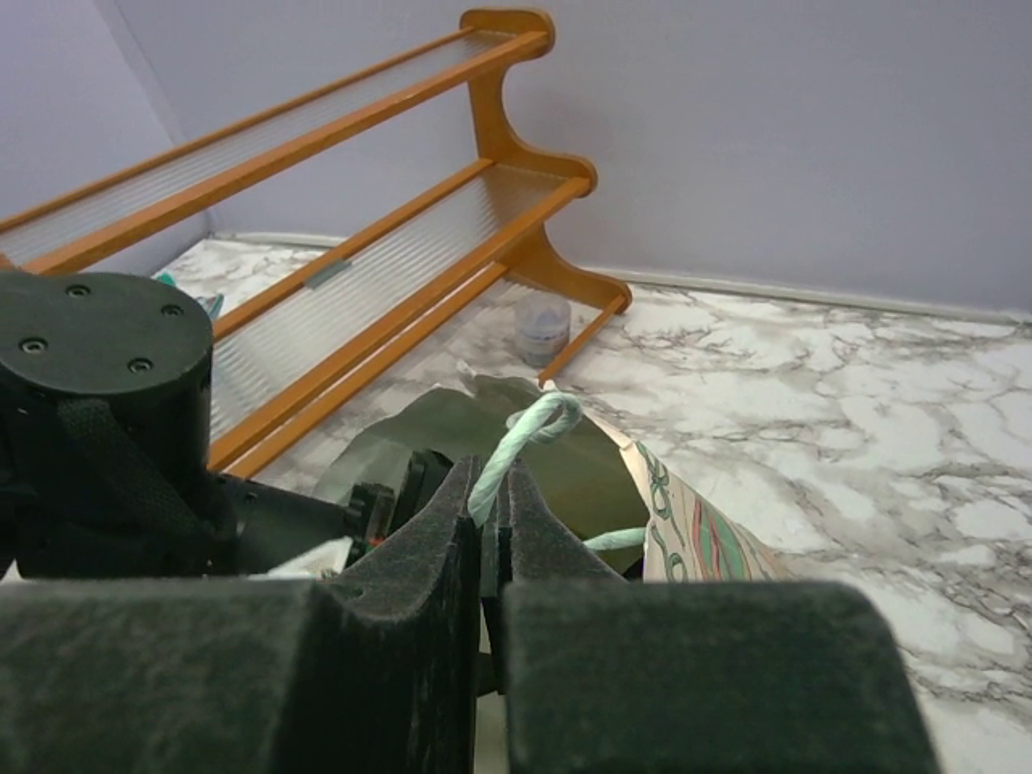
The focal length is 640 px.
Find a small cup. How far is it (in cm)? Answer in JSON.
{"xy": [544, 331], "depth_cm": 64.9}
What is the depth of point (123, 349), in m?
0.181
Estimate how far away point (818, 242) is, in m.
0.705
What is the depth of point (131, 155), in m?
0.890
